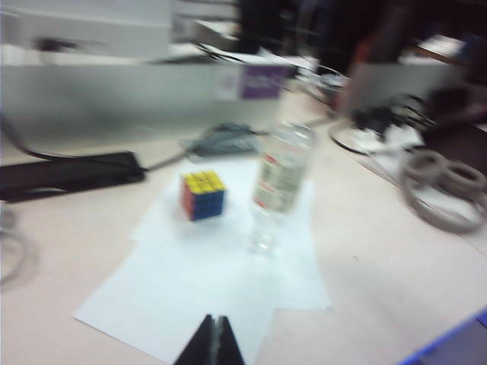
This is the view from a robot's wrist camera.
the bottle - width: 0.05 m
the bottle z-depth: 0.42 m
